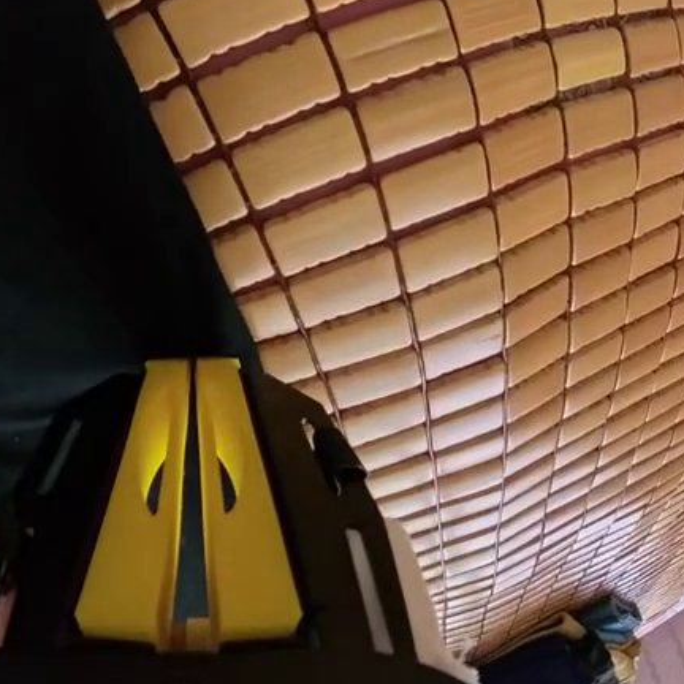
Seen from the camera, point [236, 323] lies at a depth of 134 millimetres.
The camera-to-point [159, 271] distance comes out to 116 millimetres.
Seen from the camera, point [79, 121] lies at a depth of 88 millimetres.
